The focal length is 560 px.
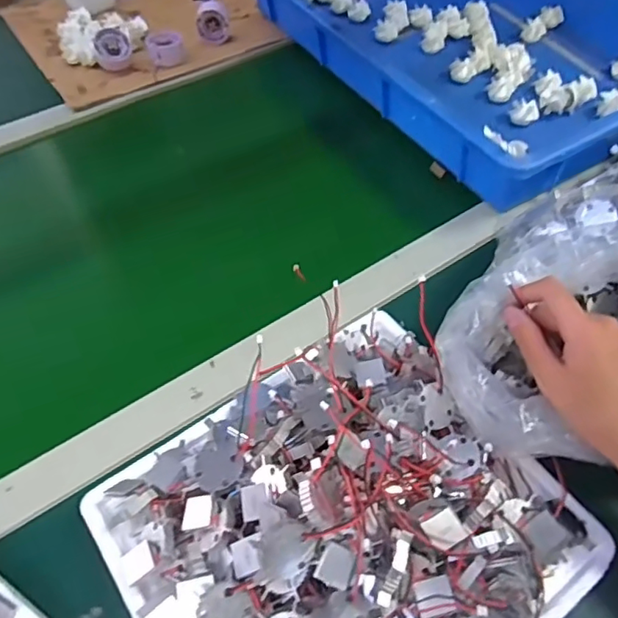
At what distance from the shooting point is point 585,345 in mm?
337

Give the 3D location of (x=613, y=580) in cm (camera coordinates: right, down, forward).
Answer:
(20.7, 18.4, 36.5)

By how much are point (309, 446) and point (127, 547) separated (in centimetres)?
14.4

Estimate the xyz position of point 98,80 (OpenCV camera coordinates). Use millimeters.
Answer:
(-262, -287, 730)

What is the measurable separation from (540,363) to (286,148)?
0.433 m

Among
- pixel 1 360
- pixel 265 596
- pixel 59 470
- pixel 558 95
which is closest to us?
pixel 265 596

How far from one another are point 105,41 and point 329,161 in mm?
326

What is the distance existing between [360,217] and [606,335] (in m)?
0.361

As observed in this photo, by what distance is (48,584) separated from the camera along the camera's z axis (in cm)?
39.2

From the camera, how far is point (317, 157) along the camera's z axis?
673 mm

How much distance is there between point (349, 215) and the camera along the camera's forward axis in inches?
26.06

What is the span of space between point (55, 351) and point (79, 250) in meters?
0.281

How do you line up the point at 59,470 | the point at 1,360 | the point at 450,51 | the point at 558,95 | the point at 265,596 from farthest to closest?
1. the point at 1,360
2. the point at 450,51
3. the point at 558,95
4. the point at 59,470
5. the point at 265,596

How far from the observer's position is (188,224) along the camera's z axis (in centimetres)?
69.0

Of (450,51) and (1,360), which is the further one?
(1,360)

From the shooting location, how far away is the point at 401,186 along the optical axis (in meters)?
0.634

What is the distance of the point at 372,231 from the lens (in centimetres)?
65.7

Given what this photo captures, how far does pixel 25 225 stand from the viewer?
57.33 inches

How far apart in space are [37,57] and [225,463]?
685mm

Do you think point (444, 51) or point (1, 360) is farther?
point (1, 360)

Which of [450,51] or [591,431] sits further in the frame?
[450,51]

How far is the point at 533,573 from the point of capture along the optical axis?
34.8cm

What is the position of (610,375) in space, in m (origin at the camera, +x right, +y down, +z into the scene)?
(0.188, 0.041, 0.336)
